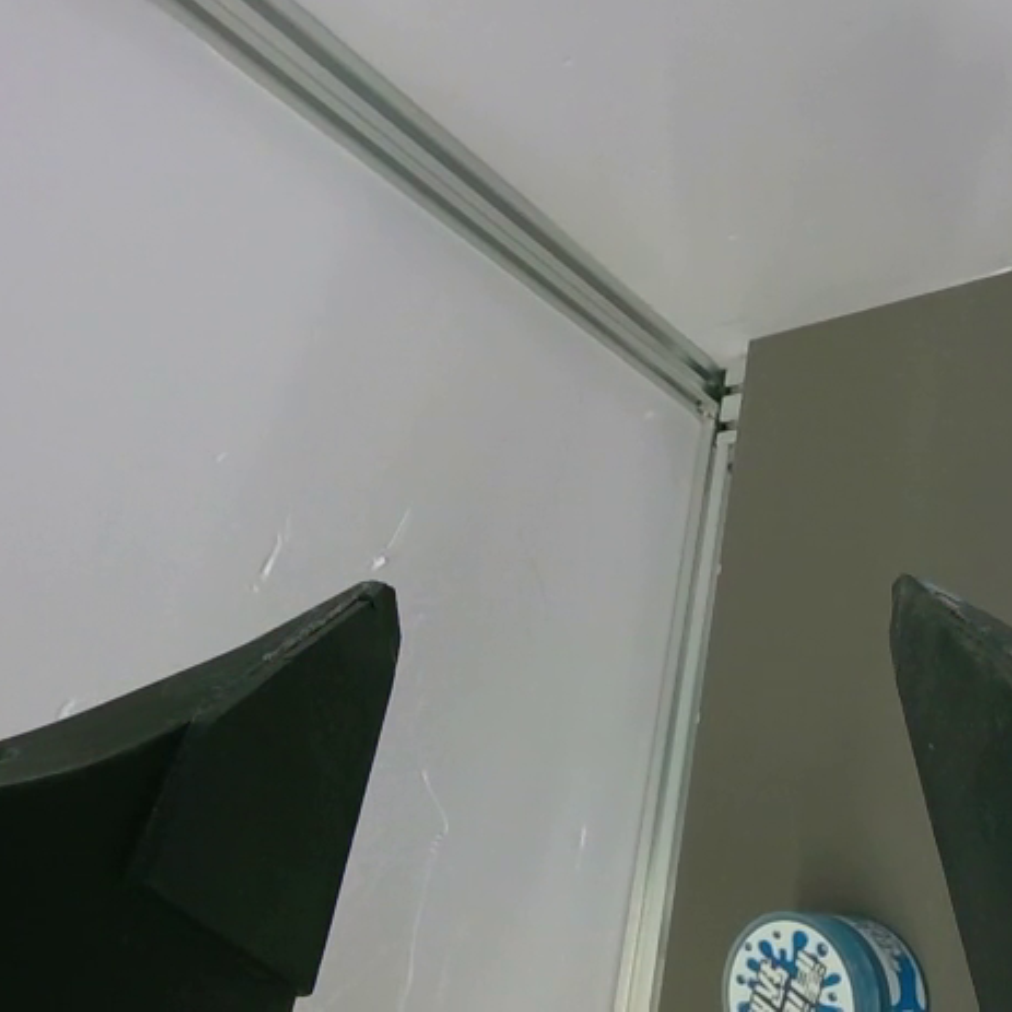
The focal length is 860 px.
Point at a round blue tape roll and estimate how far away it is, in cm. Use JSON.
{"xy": [794, 962], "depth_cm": 35.3}
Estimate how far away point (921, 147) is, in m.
0.43
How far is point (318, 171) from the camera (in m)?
0.44
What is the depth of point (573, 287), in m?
0.55
